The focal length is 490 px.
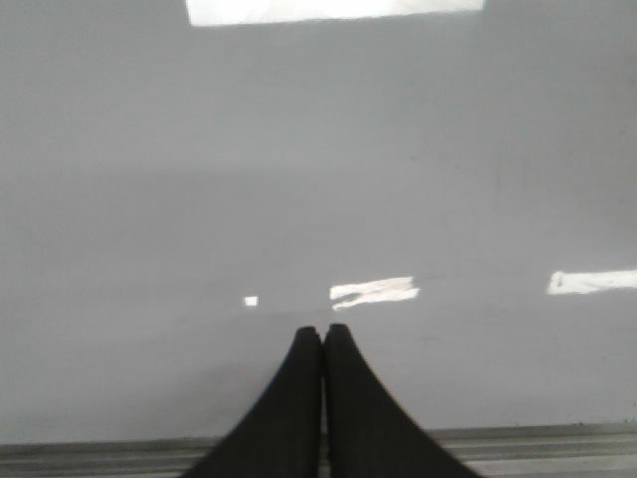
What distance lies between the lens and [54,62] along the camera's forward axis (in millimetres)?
151

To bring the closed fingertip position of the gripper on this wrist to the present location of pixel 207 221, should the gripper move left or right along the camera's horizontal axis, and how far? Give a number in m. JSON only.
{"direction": "left", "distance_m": 0.037}

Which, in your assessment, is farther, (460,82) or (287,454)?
(460,82)

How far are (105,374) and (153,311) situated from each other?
2.4 centimetres

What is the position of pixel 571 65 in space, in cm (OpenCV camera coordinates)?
(8.0, -5.2, 15.7)

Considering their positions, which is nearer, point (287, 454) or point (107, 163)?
point (287, 454)

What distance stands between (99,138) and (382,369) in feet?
0.377

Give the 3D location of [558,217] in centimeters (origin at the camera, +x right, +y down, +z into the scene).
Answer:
(7.6, -0.4, 15.8)

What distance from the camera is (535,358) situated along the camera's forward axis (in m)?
0.157

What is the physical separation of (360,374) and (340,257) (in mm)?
69

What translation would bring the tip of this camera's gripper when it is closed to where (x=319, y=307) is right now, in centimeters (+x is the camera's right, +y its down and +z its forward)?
(-0.1, -0.7, 3.8)

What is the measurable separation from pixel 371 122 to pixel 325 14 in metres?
0.037

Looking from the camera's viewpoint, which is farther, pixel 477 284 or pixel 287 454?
pixel 477 284

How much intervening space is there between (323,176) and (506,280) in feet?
0.221

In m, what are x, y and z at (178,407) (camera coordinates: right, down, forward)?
(-0.045, 0.056, 0.153)

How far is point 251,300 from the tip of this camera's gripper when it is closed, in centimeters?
4.5

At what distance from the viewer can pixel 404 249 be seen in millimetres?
157

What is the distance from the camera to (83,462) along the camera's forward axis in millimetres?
152

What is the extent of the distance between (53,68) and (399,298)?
129mm

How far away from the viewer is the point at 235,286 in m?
0.155

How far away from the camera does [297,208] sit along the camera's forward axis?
15.5 centimetres

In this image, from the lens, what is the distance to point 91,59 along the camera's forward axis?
0.497ft

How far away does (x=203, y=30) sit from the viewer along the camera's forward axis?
0.153 m

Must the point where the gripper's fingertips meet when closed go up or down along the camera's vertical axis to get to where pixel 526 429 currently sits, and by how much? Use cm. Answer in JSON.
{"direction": "down", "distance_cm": 3.2}

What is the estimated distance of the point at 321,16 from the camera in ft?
0.504
